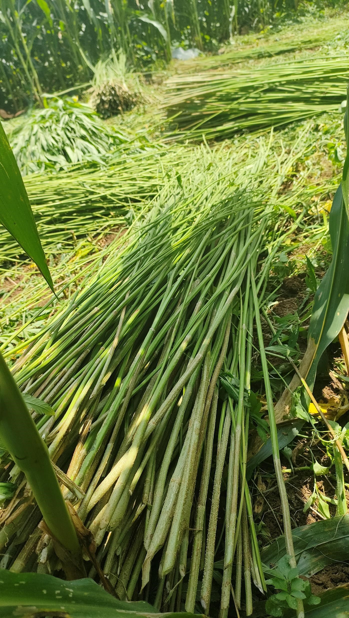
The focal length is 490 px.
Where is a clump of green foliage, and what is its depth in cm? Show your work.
Position in the image: (62, 136)
Edge pixels: (11, 143), (116, 131)
Span in the image = √((116 − 11)² + (143 − 131)²) = 106 px
True span ≈ 77.3 cm
Depth = focal length × true span / span in the image = 490 × 77.3 / 106 = 357.3 cm
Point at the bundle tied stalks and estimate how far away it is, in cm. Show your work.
Position in the image: (114, 86)
Edge pixels: (111, 115), (120, 51)
Span in the image = √((120 − 111)² + (115 − 51)²) = 65 px
True span ≈ 66.0 cm
Depth = focal length × true span / span in the image = 490 × 66.0 / 65 = 497.5 cm
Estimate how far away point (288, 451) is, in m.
1.693
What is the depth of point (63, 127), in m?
3.555
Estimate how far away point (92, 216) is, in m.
2.888
